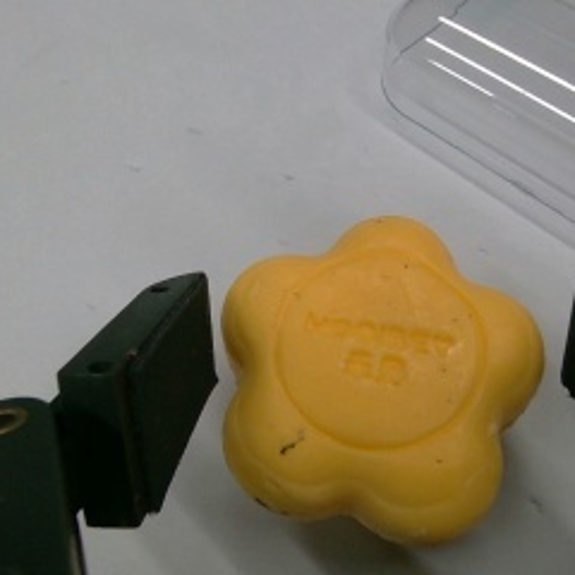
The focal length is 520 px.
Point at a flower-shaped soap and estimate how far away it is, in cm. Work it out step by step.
Location: (384, 353)
Edge pixels: (340, 513), (411, 222)
Size in pixels = sqrt((411 - 340)**2 + (513 - 222)**2) = 300 px
True size ~ 5.8 cm
Depth = focal length * true size / size in pixels = 520 * 5.8 / 300 = 10.1 cm
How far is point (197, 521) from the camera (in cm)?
11.1
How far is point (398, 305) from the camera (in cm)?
9.6
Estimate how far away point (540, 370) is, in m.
0.097
